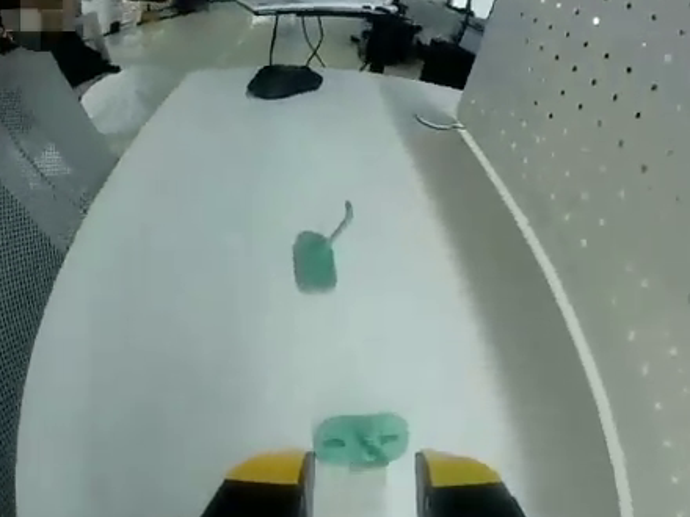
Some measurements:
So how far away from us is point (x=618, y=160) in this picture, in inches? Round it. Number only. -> 6
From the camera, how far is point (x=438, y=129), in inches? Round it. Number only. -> 15
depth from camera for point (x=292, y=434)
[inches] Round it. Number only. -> 6
